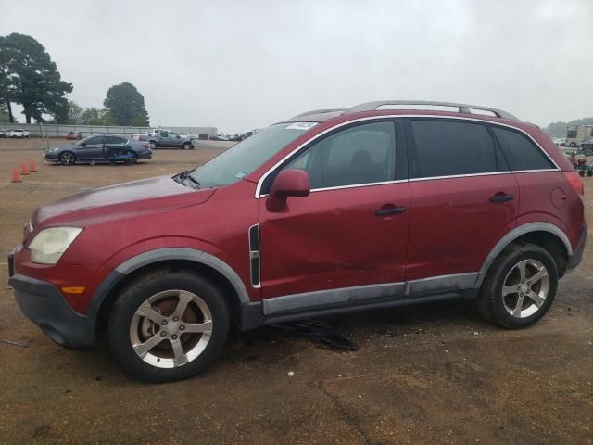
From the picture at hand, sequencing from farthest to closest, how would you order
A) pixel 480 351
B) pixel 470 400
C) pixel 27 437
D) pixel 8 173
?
pixel 8 173, pixel 480 351, pixel 470 400, pixel 27 437

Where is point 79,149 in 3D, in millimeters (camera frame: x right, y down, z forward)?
(-10244, -3429, 22547)

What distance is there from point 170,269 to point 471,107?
9.25ft

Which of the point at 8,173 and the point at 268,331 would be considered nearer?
the point at 268,331

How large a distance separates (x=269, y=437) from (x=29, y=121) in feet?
281

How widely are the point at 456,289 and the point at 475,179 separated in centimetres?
89

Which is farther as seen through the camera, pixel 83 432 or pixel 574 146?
pixel 574 146

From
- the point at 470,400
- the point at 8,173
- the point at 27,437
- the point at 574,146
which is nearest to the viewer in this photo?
the point at 27,437

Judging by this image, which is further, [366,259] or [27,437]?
[366,259]

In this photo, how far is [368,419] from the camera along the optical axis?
9.04 ft

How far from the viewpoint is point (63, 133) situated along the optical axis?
61.2 meters

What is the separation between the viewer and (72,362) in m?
3.33

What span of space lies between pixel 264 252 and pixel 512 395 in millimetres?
1834

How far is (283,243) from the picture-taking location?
3162mm

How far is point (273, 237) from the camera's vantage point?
313cm

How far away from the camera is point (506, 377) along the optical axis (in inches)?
129

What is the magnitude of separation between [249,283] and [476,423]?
1590 mm

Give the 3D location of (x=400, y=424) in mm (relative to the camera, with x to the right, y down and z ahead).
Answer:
(593, 1146, 2719)

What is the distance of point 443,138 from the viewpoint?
3775mm

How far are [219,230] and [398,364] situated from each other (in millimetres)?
1600

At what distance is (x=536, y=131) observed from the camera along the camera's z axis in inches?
165

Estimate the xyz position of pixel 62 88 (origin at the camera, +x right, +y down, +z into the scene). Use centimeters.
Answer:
(-3718, -2128, 7600)

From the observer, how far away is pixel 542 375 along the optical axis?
130 inches
